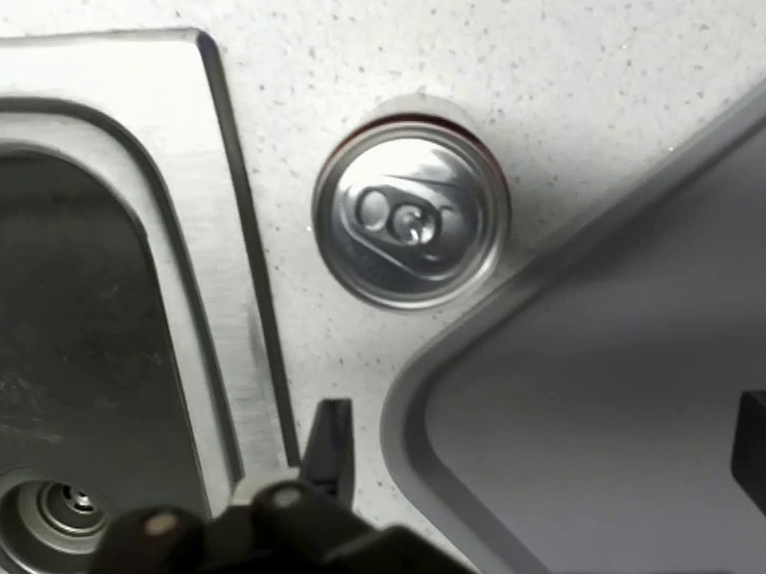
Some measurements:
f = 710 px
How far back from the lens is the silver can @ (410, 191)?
19.2 cm

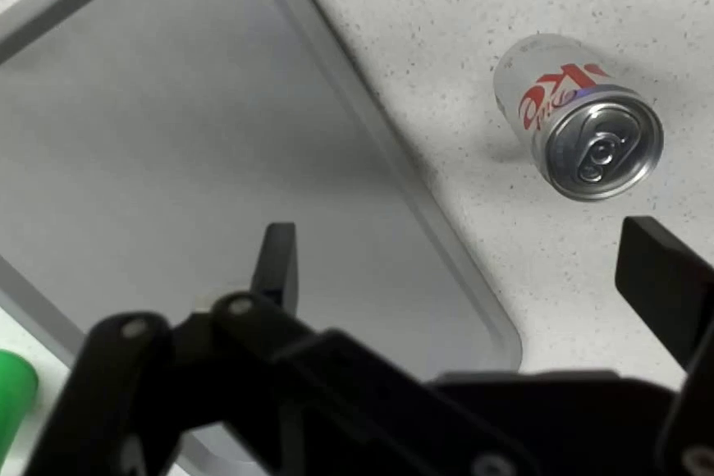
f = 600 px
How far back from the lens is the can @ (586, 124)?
26.3 cm

